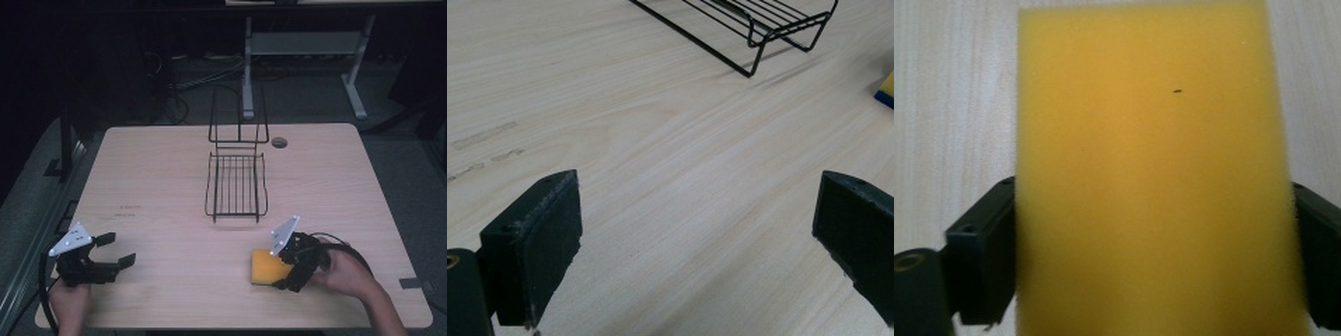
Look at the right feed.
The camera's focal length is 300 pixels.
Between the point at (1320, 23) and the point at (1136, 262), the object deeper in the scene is the point at (1320, 23).
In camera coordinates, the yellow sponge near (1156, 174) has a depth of 2.6 inches.
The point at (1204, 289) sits 2.5 inches from the camera.
